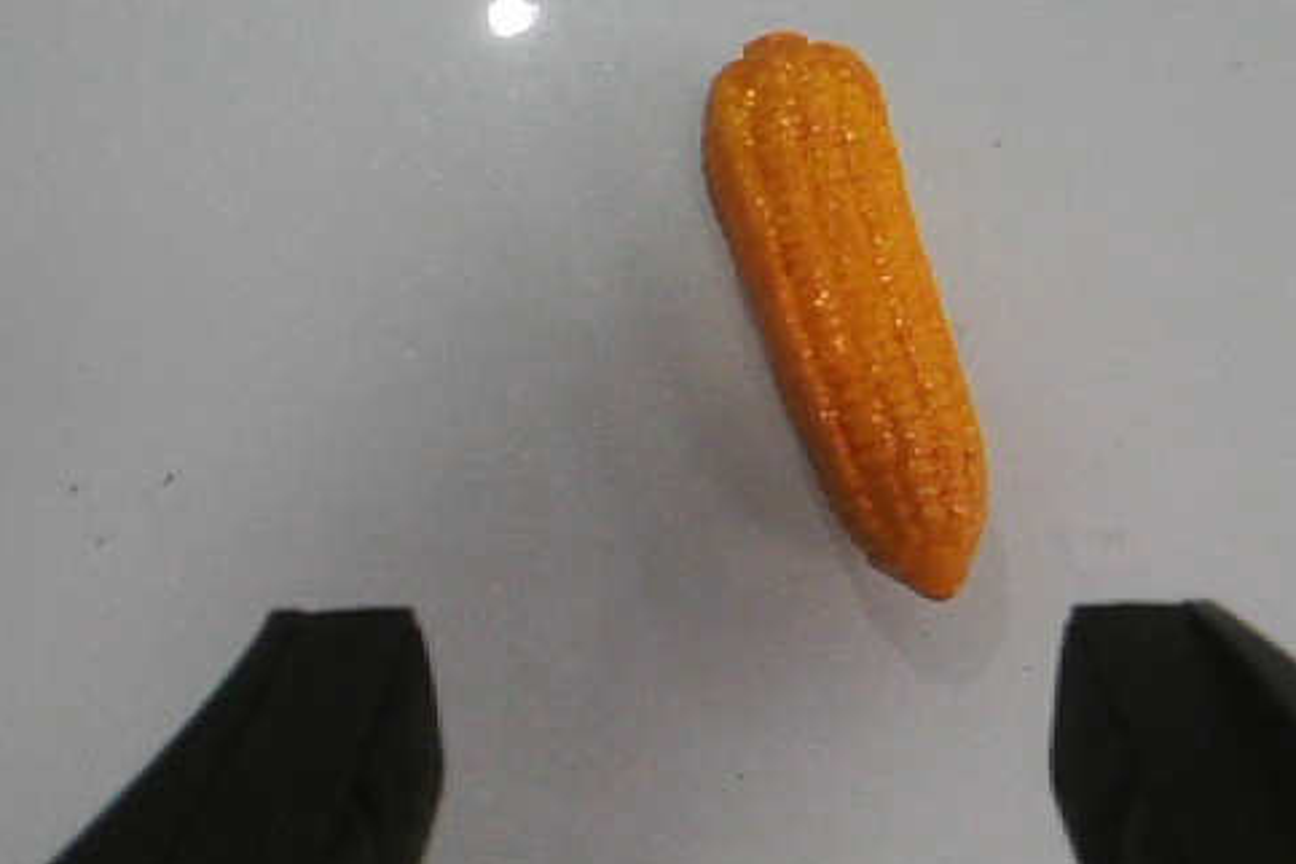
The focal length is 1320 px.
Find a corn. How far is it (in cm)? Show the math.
Position in the image: (803, 162)
Opposite edges: (764, 36), (928, 597)
Size in pixels = √((928 − 764)² + (597 − 36)²) = 584 px
Physical size ≈ 13.6 cm
Distance from the camera = focal length × physical size / size in pixels = 1320 × 13.6 / 584 = 30.7 cm
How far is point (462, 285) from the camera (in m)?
0.341
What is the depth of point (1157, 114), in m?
0.347
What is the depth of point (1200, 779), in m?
0.090
